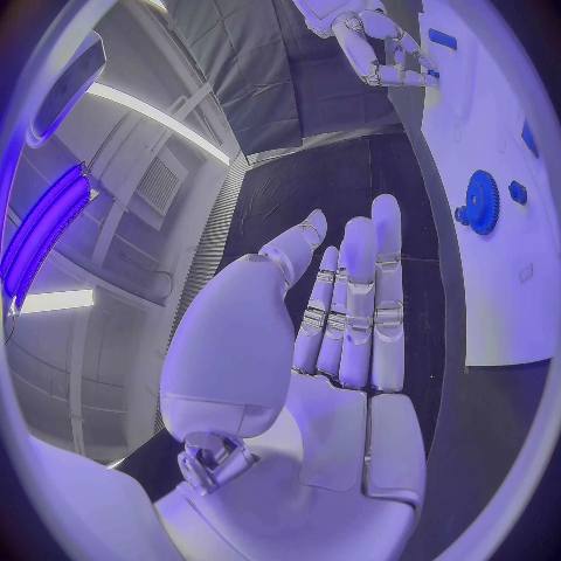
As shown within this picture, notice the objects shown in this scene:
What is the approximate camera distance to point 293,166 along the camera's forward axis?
1.040m

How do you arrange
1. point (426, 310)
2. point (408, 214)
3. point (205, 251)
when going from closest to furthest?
point (426, 310)
point (408, 214)
point (205, 251)

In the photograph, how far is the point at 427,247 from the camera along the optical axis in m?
0.546

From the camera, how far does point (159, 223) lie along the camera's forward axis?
1302 millimetres

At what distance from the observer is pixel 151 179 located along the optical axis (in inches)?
44.09

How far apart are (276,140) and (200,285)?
1.071 m

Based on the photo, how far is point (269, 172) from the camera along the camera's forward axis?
114.3 cm

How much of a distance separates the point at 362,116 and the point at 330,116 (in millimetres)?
227

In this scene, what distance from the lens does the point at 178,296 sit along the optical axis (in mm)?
1161

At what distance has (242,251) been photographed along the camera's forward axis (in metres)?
0.978

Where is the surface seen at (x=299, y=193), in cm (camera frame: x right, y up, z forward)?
(9.5, 43.7, 92.3)

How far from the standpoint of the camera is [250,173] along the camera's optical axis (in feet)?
4.156

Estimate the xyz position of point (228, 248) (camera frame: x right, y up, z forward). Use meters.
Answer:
(-0.386, 0.185, 1.049)

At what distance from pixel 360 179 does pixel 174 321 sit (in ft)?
5.043

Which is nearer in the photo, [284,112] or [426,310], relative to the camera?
[426,310]

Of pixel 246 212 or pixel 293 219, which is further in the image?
pixel 246 212

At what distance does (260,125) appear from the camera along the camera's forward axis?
981 mm

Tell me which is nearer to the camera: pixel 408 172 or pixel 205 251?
pixel 408 172

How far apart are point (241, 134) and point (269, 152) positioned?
0.298 m

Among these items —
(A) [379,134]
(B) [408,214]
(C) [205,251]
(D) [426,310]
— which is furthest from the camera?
(C) [205,251]

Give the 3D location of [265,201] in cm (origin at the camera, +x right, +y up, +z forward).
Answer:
(-12.7, 44.0, 103.3)

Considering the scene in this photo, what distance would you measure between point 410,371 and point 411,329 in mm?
133

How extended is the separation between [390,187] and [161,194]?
1940 millimetres
